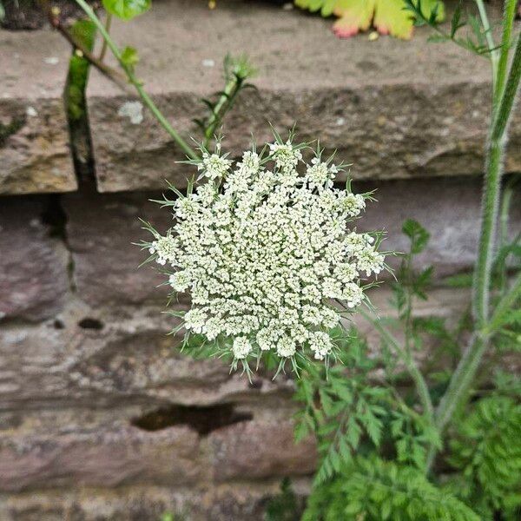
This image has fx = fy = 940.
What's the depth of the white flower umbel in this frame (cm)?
35.1 centimeters

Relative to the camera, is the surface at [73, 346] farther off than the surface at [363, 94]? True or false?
True

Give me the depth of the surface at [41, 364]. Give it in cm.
50.1 centimeters

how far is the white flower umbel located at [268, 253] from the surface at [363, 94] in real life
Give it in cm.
11.4 centimeters

